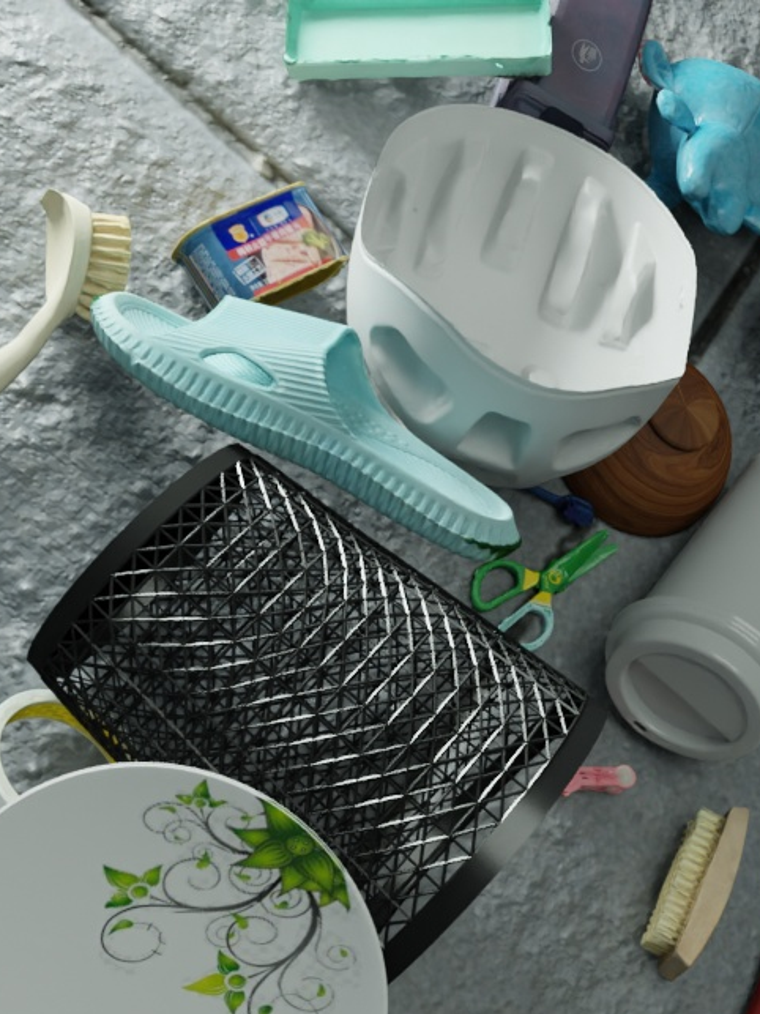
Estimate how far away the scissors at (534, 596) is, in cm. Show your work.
Edges: (607, 529), (520, 645)
True size across the line of sight: about 10.0 cm
Apparent size = sqrt((607 - 520)^2 + (645 - 529)^2) = 145 px
Focal length: about 1450 px
Depth = focal length * true size / apparent size = 1450 * 10.0 / 145 = 100.0 cm
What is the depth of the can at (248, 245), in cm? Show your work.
Edges: (194, 284), (330, 224)
True size across the line of sight: about 9.6 cm
Apparent size = sqrt((330 - 194)^2 + (284 - 224)^2) = 149 px
Depth = focal length * true size / apparent size = 1450 * 9.6 / 149 = 93.4 cm
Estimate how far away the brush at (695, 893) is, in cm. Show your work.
Edges: (732, 807), (664, 978)
True size across the line of sight: about 12.1 cm
Apparent size = sqrt((732 - 664)^2 + (978 - 807)^2) = 184 px
Depth = focal length * true size / apparent size = 1450 * 12.1 / 184 = 95.4 cm
